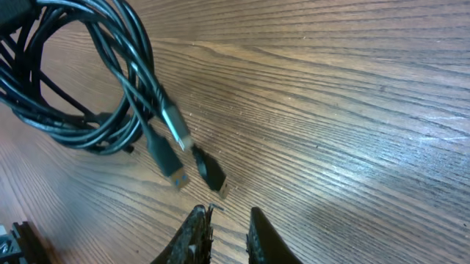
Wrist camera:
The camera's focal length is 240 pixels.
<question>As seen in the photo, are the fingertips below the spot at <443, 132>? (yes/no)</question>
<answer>Yes</answer>
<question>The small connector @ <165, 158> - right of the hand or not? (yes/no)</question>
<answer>No</answer>
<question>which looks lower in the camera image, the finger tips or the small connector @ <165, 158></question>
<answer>The finger tips</answer>
